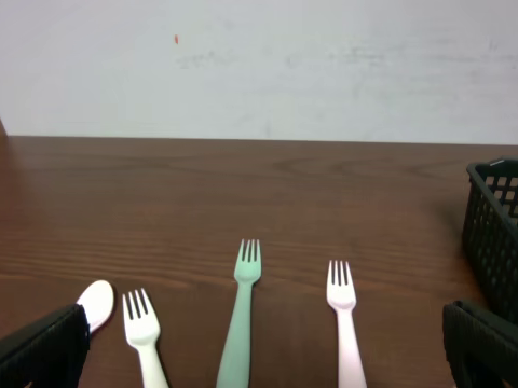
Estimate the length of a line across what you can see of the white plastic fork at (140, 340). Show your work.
Real span: about 2.2 cm
Edge pixels: (127, 342), (156, 338)
Span in pixels = sqrt((156 - 127)^2 + (342 - 338)^2) = 29 px
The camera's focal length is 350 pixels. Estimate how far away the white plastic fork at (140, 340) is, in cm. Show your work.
Distance = focal length * real span / span in pixels = 350 * 2.2 / 29 = 26.6 cm
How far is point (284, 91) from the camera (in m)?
0.57
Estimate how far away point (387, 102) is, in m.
0.57
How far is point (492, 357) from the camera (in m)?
0.07
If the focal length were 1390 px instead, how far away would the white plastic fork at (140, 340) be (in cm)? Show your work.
Distance = focal length * real span / span in pixels = 1390 * 2.2 / 29 = 105.4 cm
